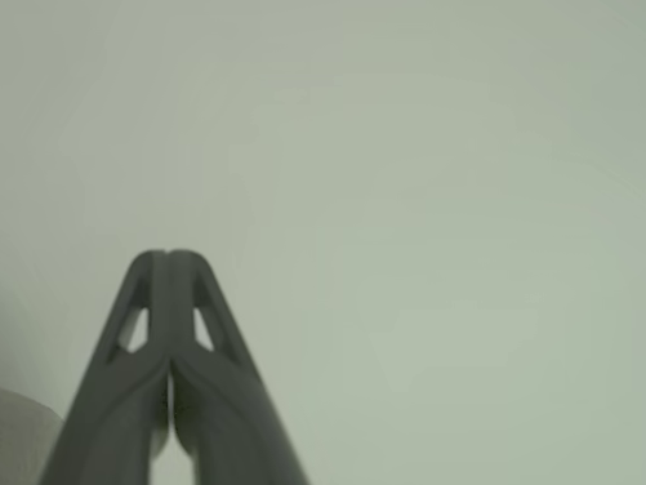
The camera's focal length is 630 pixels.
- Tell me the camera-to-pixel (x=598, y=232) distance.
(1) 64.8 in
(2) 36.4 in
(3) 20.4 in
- (2)
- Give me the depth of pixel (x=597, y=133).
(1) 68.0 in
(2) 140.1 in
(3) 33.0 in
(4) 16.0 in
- (3)
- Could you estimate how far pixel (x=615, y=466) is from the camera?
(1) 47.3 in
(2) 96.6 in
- (1)
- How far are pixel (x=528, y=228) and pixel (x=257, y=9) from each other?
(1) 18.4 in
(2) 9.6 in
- (1)
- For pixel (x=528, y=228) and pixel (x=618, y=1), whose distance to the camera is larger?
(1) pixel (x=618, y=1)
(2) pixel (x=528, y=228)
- (2)
